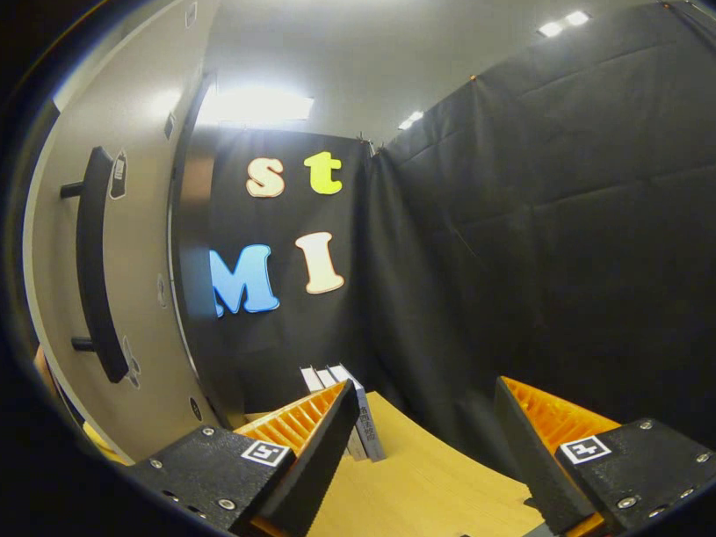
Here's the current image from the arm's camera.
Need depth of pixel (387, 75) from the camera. 1999 millimetres.
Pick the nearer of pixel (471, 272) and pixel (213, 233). Pixel (471, 272).
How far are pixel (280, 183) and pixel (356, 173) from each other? 404 millimetres.
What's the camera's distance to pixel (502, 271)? 711 millimetres.
